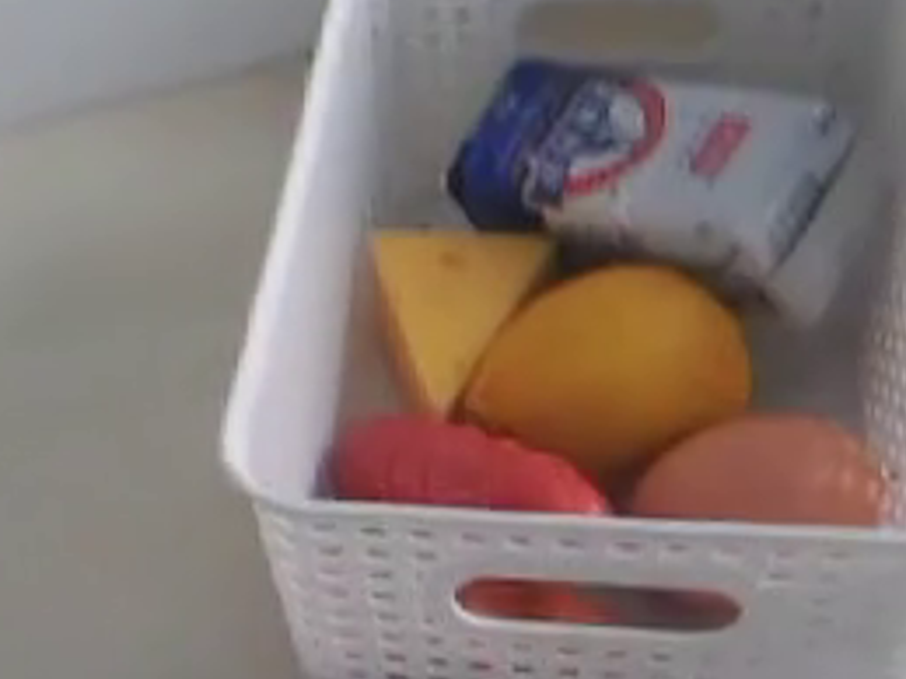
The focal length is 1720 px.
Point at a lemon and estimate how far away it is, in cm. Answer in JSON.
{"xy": [624, 358], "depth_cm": 39.2}
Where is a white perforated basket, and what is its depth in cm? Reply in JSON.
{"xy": [827, 8], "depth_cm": 44.5}
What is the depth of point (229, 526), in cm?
44.3
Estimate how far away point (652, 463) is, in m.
0.393
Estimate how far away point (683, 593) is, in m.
0.324
